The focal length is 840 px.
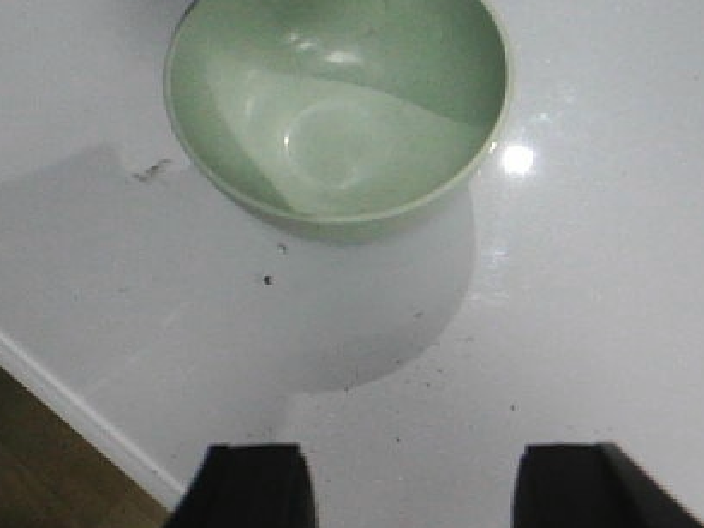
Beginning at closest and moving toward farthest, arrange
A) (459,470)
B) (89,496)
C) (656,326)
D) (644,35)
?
1. (459,470)
2. (656,326)
3. (644,35)
4. (89,496)

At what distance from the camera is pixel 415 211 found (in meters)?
0.31

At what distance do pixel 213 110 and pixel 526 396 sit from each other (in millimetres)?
171

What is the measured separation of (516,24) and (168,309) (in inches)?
8.37

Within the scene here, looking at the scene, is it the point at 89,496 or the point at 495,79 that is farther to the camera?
the point at 89,496

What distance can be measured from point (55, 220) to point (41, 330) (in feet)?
0.17

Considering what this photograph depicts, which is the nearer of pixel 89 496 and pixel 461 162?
pixel 461 162

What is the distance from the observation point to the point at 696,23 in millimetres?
406

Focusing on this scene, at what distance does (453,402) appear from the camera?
0.33 meters

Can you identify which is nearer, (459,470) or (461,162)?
(459,470)

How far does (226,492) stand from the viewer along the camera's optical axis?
102mm

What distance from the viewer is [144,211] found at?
0.37 metres

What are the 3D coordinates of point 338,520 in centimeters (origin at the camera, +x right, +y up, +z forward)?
(-0.5, -9.6, 31.4)

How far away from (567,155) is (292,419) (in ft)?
0.56

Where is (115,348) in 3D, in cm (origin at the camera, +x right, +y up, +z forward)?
(-9.5, -3.4, 34.6)

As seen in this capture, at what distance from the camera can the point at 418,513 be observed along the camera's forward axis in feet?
1.03

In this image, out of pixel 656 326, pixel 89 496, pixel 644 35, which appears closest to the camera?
pixel 656 326

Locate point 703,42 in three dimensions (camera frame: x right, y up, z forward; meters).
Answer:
(0.168, 0.106, 0.401)

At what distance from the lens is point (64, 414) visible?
0.34 metres

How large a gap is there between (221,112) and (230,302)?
0.258ft

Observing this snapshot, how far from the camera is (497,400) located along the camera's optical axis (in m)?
0.33

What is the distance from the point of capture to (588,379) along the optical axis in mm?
333

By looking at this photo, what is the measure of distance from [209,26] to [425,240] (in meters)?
0.12
